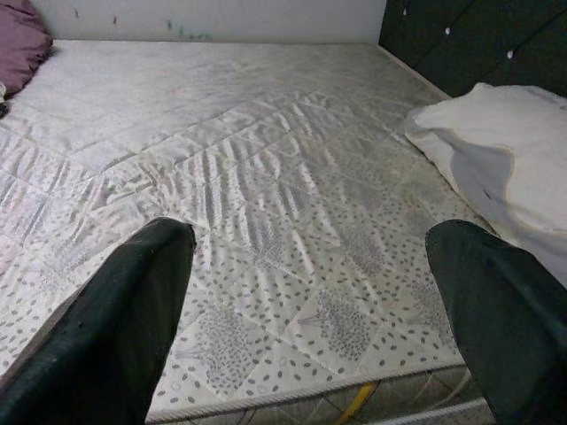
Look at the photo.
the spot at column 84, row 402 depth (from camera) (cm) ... 5.4
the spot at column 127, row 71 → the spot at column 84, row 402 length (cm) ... 117.4
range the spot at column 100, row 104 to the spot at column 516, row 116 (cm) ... 90.9
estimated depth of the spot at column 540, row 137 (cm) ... 60.2
